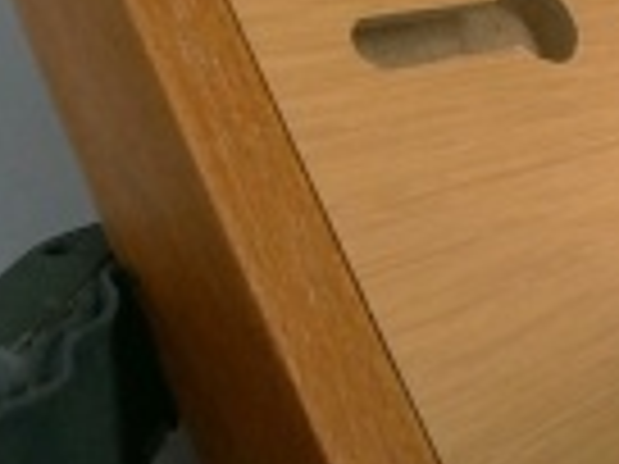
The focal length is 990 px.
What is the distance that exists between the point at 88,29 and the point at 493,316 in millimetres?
35

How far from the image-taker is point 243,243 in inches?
2.56

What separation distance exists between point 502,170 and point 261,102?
0.067 feet

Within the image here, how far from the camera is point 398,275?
0.227 feet

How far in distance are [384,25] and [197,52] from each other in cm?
1.7

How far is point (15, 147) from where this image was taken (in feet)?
0.379

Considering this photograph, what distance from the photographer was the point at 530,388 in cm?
7.4

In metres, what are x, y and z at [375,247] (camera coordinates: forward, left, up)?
(0.069, -0.005, -0.001)

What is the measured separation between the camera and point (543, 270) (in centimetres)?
7.6

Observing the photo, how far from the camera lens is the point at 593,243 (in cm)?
8.0

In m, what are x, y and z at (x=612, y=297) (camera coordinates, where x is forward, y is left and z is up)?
(0.087, -0.028, -0.006)

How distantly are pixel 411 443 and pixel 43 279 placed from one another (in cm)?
3.2

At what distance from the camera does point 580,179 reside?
0.081 m

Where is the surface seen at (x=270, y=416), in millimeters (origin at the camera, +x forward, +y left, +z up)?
(67, 2, -12)

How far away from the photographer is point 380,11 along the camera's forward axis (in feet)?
0.254

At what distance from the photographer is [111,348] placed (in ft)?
0.252
